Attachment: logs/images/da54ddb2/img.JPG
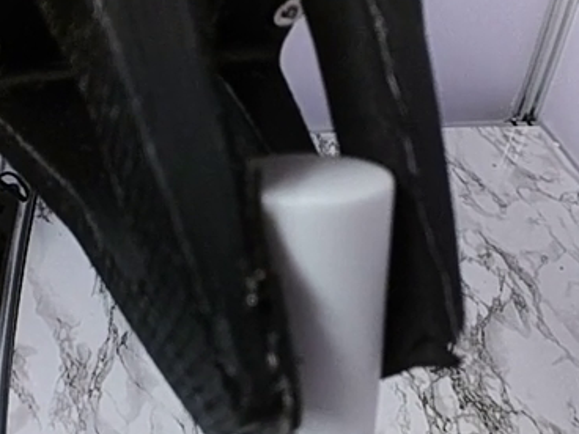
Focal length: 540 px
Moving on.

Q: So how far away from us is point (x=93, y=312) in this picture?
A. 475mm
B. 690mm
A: A
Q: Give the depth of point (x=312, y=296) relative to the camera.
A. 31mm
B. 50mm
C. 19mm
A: B
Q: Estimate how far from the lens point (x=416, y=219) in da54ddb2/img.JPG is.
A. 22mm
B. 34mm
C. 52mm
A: C
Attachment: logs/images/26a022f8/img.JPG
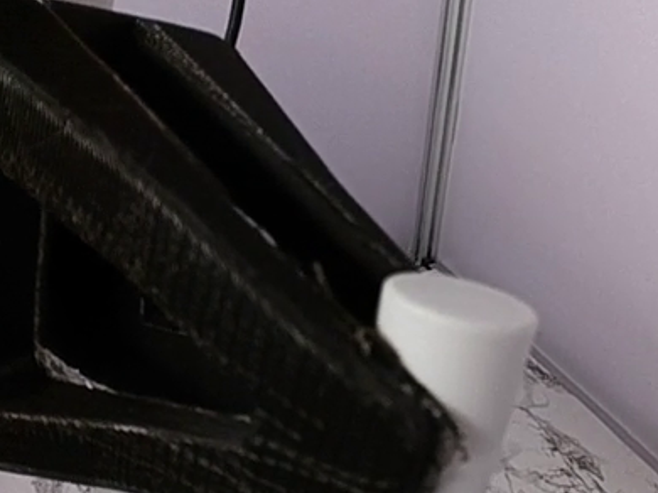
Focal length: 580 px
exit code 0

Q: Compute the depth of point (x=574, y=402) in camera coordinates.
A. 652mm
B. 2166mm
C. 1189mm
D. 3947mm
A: A
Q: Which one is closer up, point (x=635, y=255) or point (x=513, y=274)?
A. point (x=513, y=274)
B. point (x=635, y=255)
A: B
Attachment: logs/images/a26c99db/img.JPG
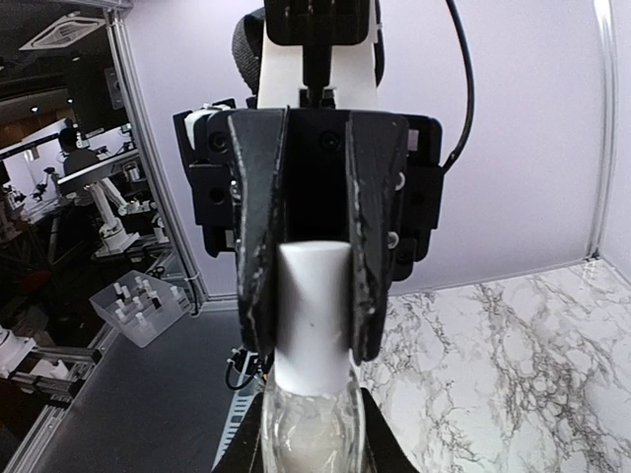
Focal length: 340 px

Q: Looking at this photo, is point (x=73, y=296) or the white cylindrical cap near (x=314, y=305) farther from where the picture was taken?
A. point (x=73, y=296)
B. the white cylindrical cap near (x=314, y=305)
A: A
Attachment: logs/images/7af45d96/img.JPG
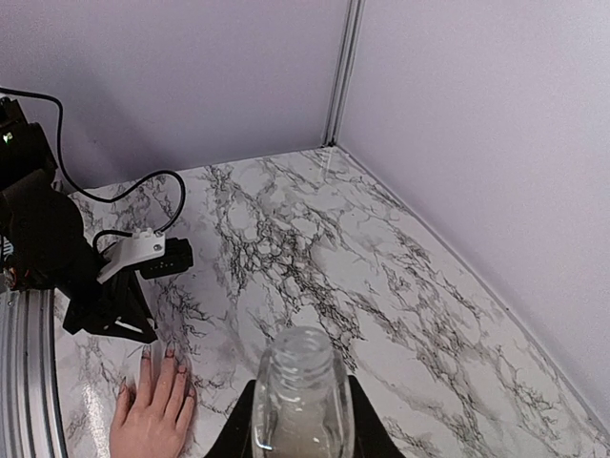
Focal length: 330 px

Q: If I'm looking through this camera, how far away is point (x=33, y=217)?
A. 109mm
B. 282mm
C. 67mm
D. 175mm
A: D
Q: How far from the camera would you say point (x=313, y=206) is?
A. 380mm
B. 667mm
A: B
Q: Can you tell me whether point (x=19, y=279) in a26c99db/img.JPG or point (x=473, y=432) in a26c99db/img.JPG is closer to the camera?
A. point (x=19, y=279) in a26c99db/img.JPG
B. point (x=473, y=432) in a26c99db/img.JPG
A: B
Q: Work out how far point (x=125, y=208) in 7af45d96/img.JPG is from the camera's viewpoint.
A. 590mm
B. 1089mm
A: A
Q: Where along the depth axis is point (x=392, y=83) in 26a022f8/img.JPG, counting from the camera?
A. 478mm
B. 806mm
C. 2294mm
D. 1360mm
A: B
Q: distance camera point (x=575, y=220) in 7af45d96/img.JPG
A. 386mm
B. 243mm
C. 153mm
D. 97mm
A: A
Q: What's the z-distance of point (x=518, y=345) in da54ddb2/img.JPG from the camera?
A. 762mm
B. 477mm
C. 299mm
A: B
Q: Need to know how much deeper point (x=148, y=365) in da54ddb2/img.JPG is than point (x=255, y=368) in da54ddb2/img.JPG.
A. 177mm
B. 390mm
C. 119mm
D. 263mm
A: B
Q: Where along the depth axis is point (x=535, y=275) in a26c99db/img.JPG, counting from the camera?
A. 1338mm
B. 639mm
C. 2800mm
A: B
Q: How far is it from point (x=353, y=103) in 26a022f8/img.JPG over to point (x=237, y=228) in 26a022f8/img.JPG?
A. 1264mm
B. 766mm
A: B
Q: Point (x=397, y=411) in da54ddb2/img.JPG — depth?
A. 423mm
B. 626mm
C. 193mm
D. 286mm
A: A
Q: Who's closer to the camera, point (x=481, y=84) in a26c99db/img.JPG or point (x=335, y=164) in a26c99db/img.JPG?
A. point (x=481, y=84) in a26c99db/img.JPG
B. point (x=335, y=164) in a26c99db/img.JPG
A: B
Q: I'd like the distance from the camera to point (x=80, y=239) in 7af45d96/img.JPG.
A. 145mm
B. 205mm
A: B
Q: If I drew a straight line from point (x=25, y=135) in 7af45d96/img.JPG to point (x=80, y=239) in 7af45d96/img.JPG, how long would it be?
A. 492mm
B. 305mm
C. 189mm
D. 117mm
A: D
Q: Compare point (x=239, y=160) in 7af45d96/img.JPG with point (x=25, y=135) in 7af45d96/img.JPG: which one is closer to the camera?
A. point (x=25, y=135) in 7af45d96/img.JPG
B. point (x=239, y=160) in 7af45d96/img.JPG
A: A
